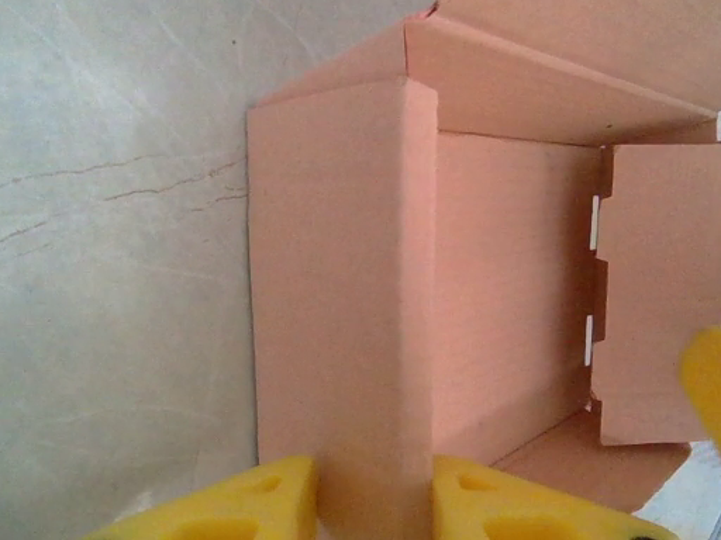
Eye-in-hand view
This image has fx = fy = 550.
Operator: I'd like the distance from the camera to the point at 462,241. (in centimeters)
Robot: About 14.8cm.
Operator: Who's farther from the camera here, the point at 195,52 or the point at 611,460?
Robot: The point at 611,460.
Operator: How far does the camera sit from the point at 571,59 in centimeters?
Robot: About 10.1cm.
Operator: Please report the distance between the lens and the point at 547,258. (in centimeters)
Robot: About 18.2cm.
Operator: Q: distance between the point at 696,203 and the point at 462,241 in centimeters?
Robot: About 8.0cm.
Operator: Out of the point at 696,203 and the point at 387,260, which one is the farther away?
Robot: The point at 696,203.
